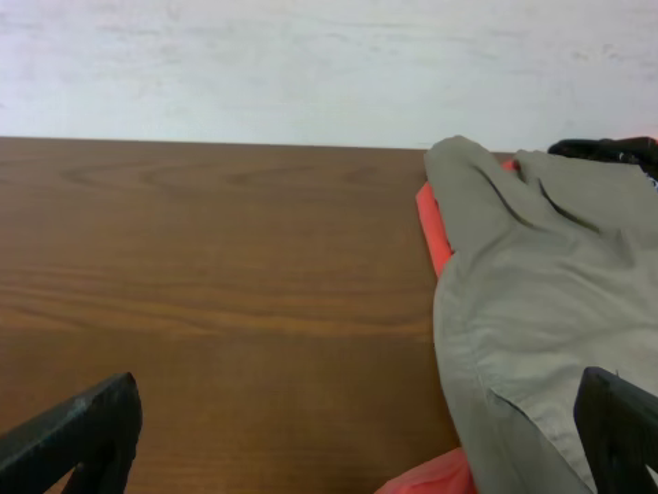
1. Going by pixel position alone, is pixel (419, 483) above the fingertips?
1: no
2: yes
1
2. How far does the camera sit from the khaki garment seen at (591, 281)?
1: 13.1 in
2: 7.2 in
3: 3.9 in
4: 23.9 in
1
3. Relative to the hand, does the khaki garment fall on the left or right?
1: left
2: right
2
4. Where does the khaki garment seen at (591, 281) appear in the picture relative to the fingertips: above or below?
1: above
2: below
1
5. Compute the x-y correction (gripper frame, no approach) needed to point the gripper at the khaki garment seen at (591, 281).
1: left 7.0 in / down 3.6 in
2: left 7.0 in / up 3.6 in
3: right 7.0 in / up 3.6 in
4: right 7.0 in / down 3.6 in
4
